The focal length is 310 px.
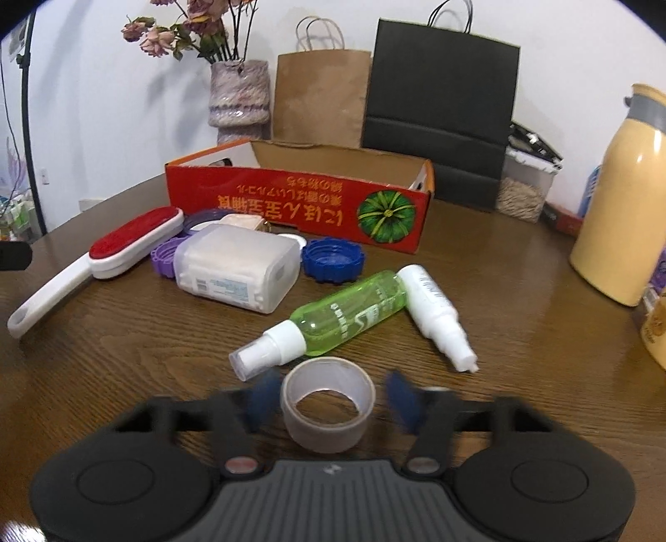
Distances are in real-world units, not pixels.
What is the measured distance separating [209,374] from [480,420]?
0.500ft

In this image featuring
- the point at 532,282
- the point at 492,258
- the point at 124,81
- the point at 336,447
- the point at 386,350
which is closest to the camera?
the point at 336,447

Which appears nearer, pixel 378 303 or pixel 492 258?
pixel 378 303

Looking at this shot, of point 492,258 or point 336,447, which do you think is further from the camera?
point 492,258

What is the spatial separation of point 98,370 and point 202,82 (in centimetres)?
76.3

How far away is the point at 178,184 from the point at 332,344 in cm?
30.5

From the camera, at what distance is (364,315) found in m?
0.199

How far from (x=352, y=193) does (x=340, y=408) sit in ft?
0.699

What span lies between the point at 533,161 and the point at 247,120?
0.548 meters

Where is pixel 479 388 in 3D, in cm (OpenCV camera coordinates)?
(9.5, 5.7, 18.2)

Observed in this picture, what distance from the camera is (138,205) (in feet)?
1.349

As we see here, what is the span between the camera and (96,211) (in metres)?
0.396

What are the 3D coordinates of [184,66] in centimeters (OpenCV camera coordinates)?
(-39.7, -62.0, 56.9)

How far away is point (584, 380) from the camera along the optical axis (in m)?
0.187

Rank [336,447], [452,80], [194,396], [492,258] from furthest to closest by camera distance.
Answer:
[452,80] → [492,258] → [194,396] → [336,447]

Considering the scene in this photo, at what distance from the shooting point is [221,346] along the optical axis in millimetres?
193

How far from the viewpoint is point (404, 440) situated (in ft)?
0.492

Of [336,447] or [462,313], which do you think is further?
[462,313]

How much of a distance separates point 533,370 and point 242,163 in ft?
1.699

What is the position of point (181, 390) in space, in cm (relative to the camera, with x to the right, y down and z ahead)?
(-9.1, 5.2, 16.2)

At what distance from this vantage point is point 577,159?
1.535 feet

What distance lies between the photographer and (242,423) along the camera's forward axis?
74 millimetres

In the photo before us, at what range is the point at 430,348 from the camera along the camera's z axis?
20.8 centimetres
